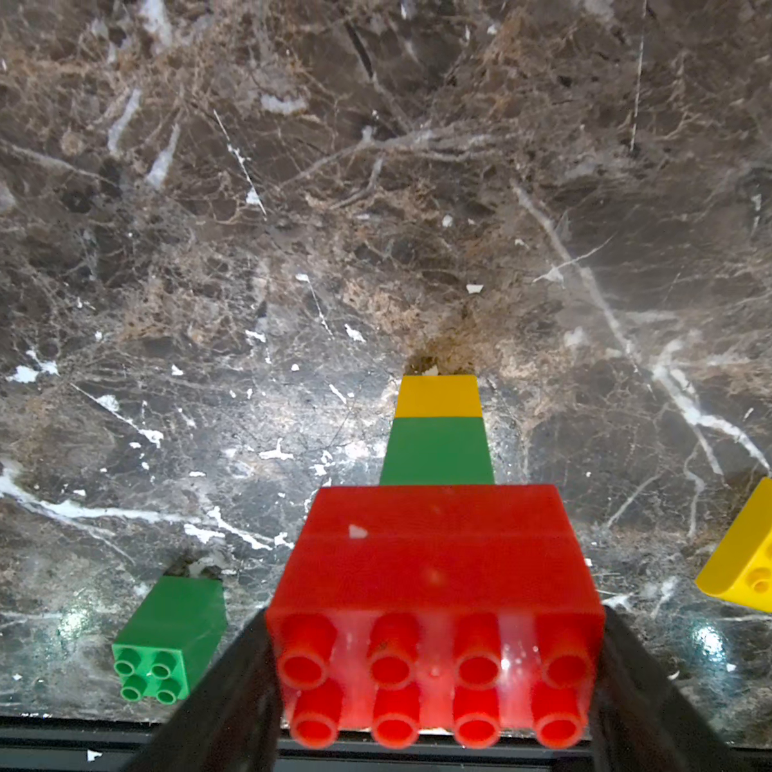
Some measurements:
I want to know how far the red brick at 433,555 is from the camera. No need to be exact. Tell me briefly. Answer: Its depth is about 9 cm.
